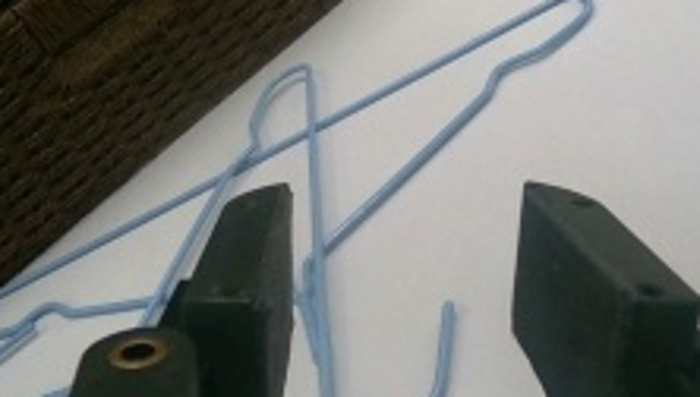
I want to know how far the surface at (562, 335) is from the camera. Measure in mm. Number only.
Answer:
88
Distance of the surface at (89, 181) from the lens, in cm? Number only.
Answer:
40.9
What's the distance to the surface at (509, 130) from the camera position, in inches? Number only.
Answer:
12.6
